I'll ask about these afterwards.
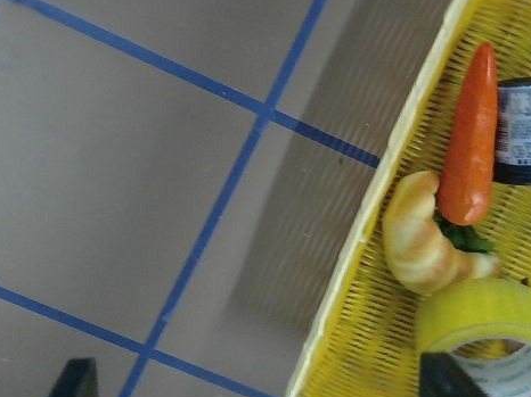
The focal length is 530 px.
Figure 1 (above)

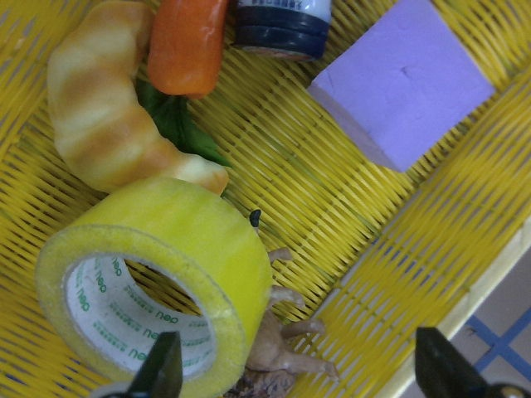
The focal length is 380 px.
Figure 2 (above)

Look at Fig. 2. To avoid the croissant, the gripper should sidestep right.
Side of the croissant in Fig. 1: right.
